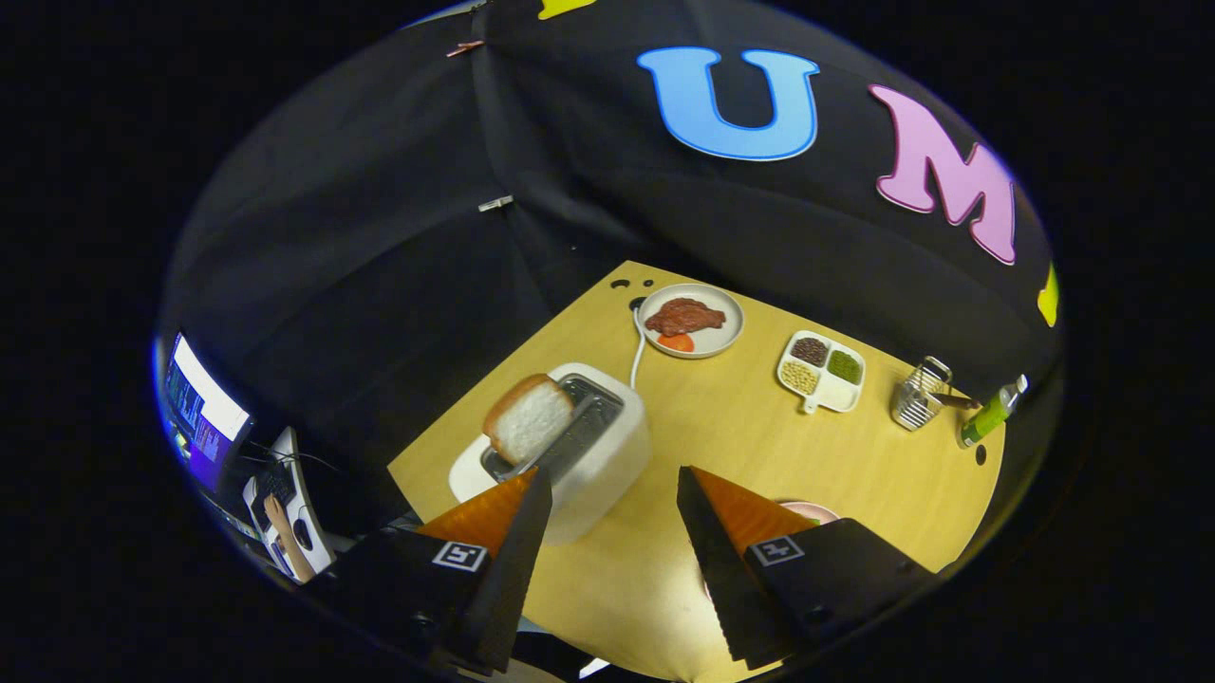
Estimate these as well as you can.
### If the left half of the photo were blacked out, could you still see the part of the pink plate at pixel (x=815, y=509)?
Yes

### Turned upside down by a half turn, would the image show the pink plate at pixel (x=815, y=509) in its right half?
No

